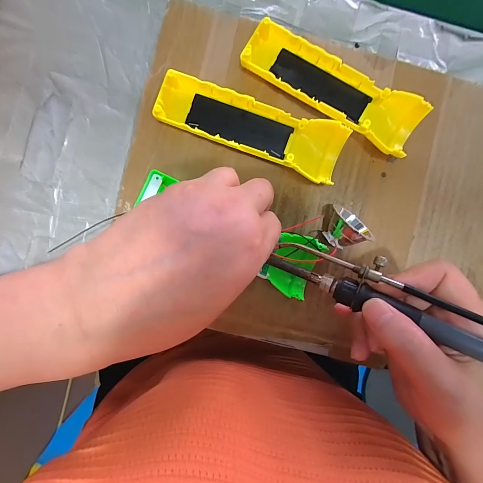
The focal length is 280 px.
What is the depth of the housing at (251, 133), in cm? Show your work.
Edges: (159, 89), (339, 156)
Real size ~ 16.8 cm
Apparent size = sqrt((339 - 159)**2 + (156 - 89)**2) = 192 px
Depth = focal length * real size / apparent size = 280 * 16.8 / 192 = 24.5 cm
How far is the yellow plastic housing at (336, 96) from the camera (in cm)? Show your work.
Edges: (250, 37), (413, 130)
Real size ~ 16.6 cm
Apparent size = sqrt((413 - 250)**2 + (130 - 37)**2) = 188 px
Depth = focal length * real size / apparent size = 280 * 16.6 / 188 = 24.7 cm
